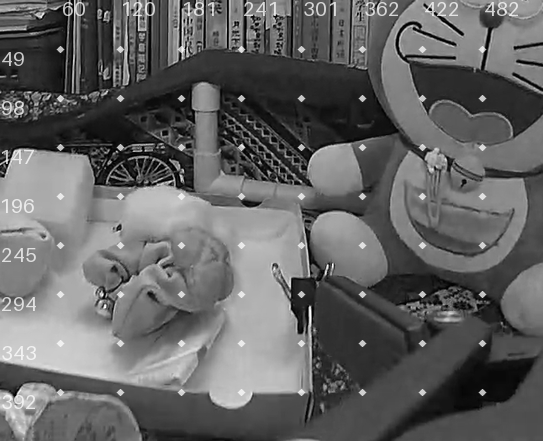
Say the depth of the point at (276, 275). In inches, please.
17.4

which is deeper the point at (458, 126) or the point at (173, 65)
point at (173, 65)

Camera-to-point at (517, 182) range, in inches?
15.4

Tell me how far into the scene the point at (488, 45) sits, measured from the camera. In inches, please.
13.8

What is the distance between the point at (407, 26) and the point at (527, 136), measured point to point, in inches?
4.0

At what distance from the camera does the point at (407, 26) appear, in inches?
14.8

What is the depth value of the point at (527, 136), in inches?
14.4

